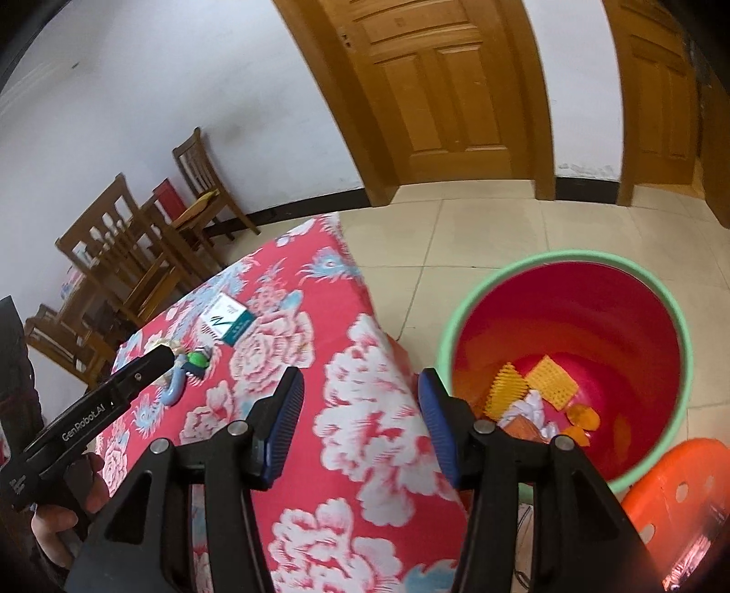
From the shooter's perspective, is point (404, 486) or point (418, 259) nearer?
point (404, 486)

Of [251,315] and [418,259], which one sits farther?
[418,259]

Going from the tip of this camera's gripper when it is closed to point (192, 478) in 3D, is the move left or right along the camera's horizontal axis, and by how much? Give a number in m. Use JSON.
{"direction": "left", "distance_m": 0.049}

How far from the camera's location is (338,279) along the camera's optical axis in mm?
318

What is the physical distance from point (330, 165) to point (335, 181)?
0.104 meters

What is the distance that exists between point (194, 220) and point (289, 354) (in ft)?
5.351

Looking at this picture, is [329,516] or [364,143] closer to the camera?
[329,516]

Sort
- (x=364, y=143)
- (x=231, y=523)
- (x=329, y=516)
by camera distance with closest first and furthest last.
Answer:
(x=231, y=523)
(x=329, y=516)
(x=364, y=143)

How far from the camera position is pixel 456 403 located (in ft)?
0.280

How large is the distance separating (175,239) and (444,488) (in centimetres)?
156.0

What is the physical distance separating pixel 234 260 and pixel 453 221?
1.434 metres

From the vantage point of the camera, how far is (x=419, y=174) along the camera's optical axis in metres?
1.459

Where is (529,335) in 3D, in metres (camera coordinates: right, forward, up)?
(0.225, 0.329, -0.045)

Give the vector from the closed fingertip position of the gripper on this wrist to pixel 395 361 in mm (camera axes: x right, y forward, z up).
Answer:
(27, 109, -15)

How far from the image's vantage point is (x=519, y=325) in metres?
0.311

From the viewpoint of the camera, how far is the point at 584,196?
3.049 feet

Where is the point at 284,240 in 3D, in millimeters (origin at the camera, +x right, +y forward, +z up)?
(-128, 440, 102)

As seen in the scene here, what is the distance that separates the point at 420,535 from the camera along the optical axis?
0.127 meters

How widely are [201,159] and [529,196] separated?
75.82 inches

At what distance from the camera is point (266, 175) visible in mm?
1592

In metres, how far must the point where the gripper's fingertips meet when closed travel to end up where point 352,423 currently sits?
0.089

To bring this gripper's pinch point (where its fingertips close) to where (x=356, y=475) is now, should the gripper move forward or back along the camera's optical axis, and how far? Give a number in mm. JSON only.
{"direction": "forward", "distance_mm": 41}

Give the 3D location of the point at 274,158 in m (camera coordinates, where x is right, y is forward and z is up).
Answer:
(-0.526, 1.464, 0.860)

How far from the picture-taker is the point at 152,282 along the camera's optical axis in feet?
3.455

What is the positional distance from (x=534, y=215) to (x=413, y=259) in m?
0.590

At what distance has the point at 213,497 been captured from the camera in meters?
0.045

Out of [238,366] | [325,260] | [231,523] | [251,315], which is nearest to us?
[231,523]
